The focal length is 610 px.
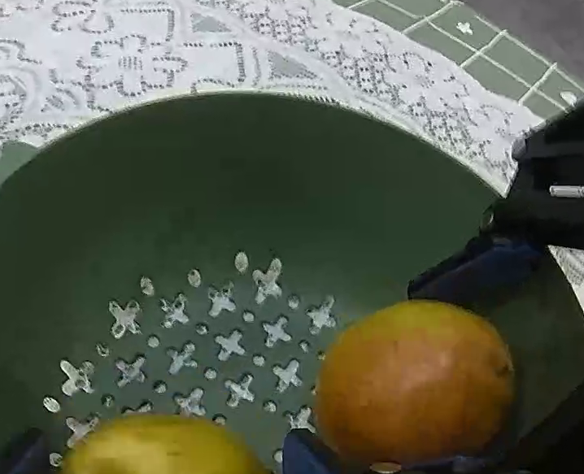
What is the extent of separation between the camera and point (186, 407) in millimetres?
222

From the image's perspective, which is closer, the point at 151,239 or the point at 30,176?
the point at 30,176

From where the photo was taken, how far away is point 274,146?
0.23m

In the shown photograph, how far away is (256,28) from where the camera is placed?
0.41 meters

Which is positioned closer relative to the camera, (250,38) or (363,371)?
(363,371)

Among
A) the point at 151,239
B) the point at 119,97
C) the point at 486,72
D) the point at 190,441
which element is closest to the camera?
the point at 190,441

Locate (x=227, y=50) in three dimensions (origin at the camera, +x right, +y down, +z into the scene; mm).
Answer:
(-38, -121, 380)

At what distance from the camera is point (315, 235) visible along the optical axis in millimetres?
252

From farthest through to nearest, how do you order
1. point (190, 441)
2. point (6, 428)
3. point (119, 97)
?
point (119, 97) → point (6, 428) → point (190, 441)

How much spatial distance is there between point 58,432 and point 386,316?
0.12m

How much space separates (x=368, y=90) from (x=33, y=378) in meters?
0.27

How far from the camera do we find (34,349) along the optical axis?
0.629ft

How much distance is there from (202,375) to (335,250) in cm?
7.5

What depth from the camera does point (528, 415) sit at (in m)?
0.18

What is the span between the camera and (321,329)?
0.26 metres

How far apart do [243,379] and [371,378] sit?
7.3 cm

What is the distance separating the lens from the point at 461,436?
17.0 centimetres

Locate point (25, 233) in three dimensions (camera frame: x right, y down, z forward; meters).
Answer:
(-0.083, -0.002, 0.178)

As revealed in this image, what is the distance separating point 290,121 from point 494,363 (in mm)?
111

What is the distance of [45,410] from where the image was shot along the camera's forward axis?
7.72 inches

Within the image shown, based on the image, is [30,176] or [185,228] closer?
[30,176]

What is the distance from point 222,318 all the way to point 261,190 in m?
0.06

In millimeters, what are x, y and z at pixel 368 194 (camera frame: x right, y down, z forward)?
(30, -17, 235)
